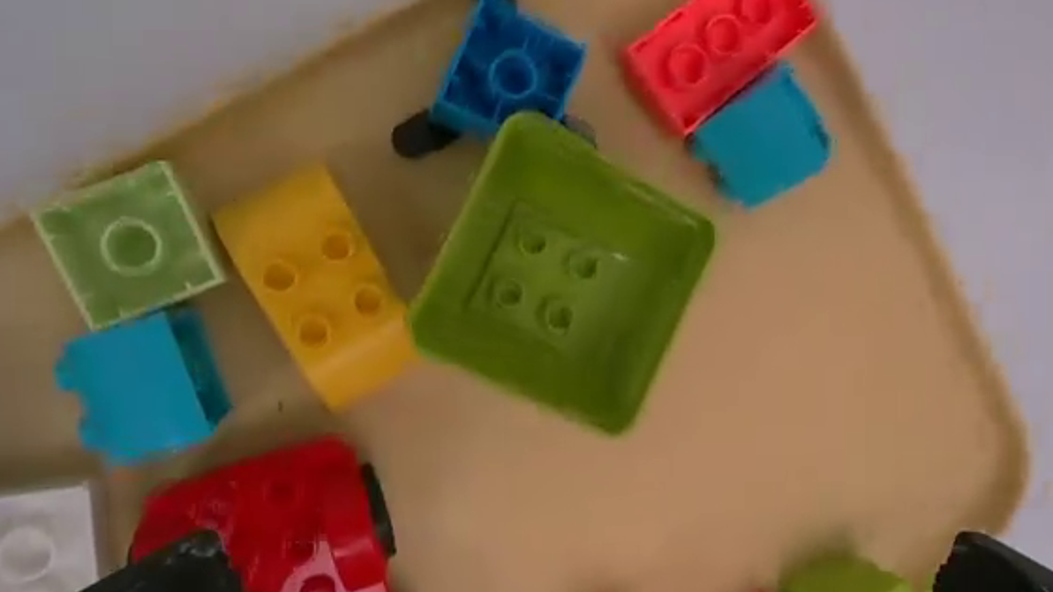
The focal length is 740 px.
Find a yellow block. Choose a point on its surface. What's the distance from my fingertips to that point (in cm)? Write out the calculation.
Where the fingertips would meet: at (584, 574), depth ≈ 9.5 cm
Yellow block: at (298, 249), depth ≈ 19.2 cm
Ahead = object depth - fingertip depth = 19.2 - 9.5 = 9.7 cm
Right of the fingertips ≈ -7.4 cm
Down from the fingertips ≈ -5.0 cm
Distance = sqrt(ahead^2 + right^2 + down^2) = sqrt(9.7^2 + (-7.4)^2 + (-5.0)^2) = 13.2 cm
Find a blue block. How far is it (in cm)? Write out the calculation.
Position in the image: (143, 376)
Edge pixels: (120, 323), (163, 452)
Size in the image = sqrt((163 - 120)^2 + (452 - 323)^2) = 136 px
True size ≈ 3.2 cm
Depth = focal length * true size / size in the image = 740 * 3.2 / 136 = 17.4 cm
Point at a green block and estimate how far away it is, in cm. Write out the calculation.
Position in the image: (126, 239)
Edge pixels: (63, 274), (197, 214)
Size in the image = sqrt((197 - 63)^2 + (274 - 214)^2) = 147 px
True size ≈ 3.3 cm
Depth = focal length * true size / size in the image = 740 * 3.3 / 147 = 16.6 cm
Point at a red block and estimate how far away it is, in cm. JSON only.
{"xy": [704, 55], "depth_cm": 23.1}
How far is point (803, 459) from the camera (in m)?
0.264
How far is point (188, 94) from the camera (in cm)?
19.9
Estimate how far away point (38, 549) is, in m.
0.186
